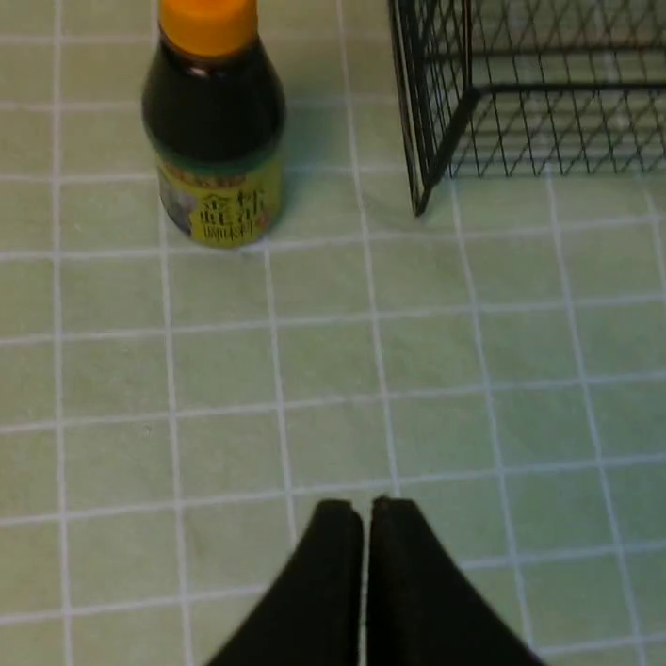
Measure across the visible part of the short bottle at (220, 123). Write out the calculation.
True span ~ 5.2 cm
Opposite edges: (144, 123), (284, 123)
Apparent span = 284 - 144 = 140 px
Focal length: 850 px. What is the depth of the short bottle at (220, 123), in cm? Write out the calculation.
Depth = focal length * true span / apparent span = 850 * 5.2 / 140 = 31.6 cm
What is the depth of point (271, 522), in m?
0.367
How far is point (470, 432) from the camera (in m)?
0.385
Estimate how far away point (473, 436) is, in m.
0.385
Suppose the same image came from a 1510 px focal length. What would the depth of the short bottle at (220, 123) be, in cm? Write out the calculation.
Depth = focal length * true span / apparent span = 1510 * 5.2 / 140 = 56.1 cm
